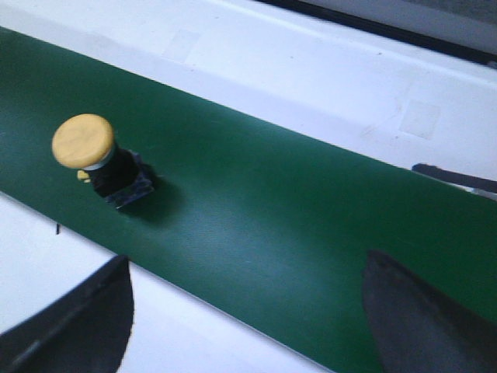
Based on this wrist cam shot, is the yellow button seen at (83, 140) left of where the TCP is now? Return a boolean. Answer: true
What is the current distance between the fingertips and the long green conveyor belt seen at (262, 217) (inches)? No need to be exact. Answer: 6 inches
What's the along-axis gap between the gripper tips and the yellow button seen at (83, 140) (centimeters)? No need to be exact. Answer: 13 centimeters
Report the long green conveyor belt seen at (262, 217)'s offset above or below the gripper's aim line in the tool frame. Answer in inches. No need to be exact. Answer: down 2 inches
